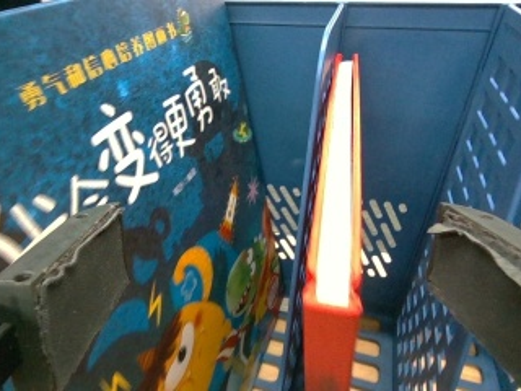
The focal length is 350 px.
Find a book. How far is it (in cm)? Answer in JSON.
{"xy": [332, 303], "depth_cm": 7.0}
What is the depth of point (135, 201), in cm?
15.1
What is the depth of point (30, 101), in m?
0.11
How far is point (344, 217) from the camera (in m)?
0.08
